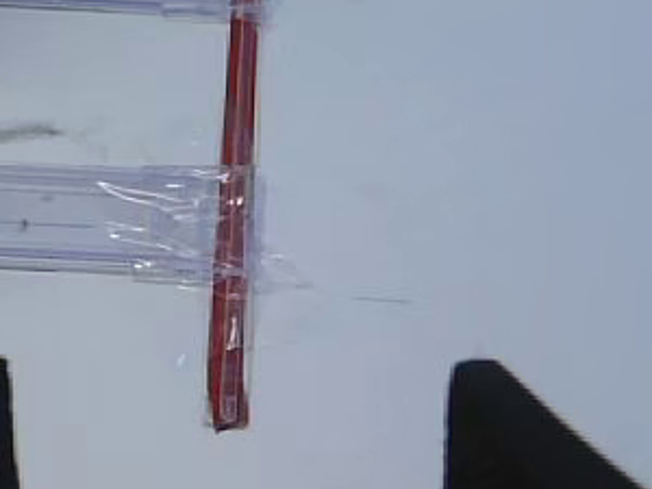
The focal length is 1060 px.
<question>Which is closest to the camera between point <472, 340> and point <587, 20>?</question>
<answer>point <472, 340></answer>
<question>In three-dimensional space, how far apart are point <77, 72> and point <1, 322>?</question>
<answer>11.0 cm</answer>
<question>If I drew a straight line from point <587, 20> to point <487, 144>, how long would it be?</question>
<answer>8.3 cm</answer>
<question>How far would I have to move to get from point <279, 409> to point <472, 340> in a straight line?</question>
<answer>6.9 cm</answer>
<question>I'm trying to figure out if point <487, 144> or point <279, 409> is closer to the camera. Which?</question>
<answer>point <279, 409></answer>
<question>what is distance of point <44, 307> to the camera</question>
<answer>35.1 cm</answer>
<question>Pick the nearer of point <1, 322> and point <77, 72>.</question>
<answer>point <1, 322></answer>
